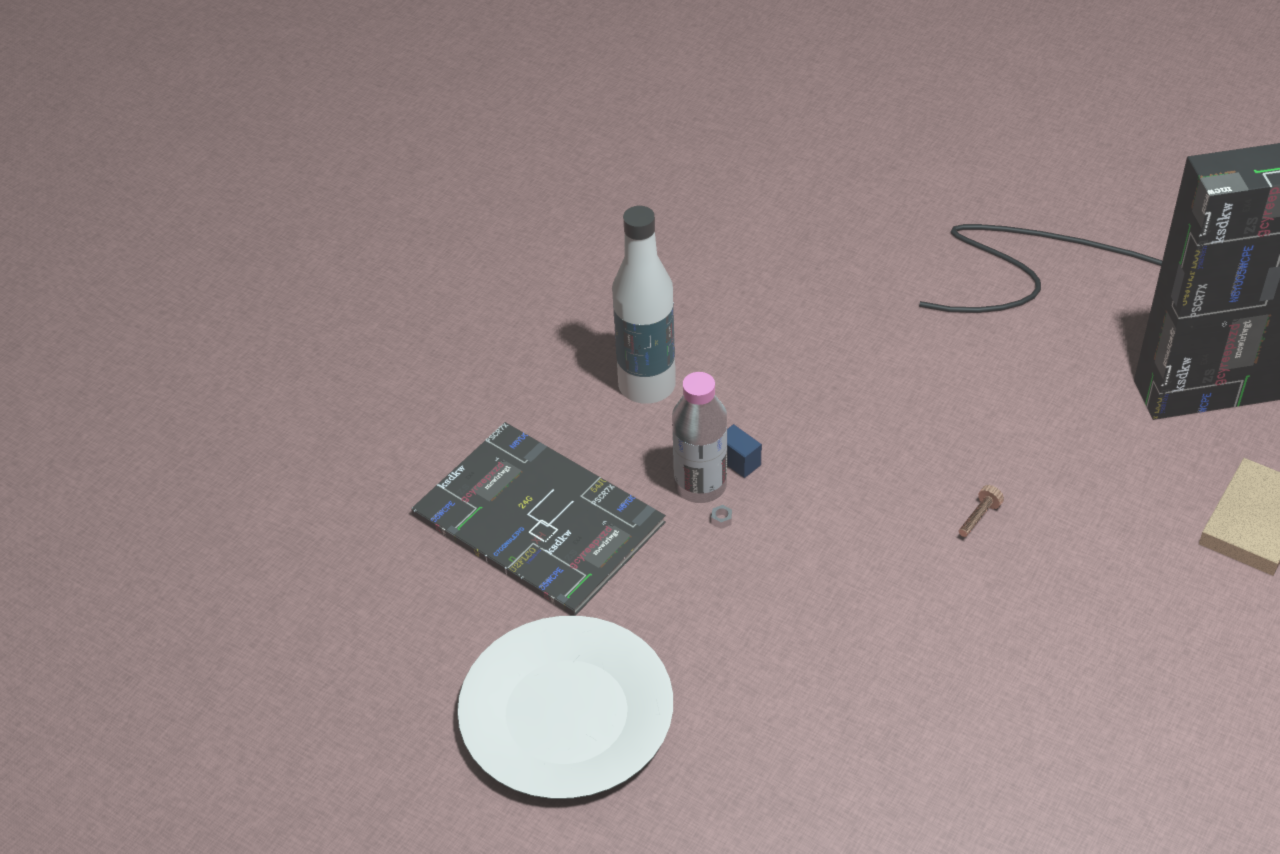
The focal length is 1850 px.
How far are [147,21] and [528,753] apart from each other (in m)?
1.232

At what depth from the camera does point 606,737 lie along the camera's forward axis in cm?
163.9

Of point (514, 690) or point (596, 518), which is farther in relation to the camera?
point (596, 518)

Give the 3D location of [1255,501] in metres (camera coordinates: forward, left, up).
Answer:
(1.769, -0.588, -0.071)

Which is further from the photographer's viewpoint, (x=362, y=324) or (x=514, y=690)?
(x=362, y=324)

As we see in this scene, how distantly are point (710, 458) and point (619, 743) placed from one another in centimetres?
29.8

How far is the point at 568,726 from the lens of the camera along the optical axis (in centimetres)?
164.8

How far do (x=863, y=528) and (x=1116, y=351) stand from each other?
36.3cm

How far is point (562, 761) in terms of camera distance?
1.624 meters

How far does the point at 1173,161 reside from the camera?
2.132 metres

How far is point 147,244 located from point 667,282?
656mm

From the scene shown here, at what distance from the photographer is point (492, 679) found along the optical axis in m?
1.675

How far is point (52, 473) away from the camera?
187.5cm

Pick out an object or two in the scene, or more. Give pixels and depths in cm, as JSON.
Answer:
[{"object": "bottle", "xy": [643, 314], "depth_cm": 181.3}, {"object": "block", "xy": [742, 451], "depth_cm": 181.6}]

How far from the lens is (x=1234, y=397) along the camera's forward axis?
186.5 cm

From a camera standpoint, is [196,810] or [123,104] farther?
[123,104]

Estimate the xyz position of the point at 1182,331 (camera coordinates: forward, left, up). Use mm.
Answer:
(1776, -521, 92)

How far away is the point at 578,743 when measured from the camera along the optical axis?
5.366 feet
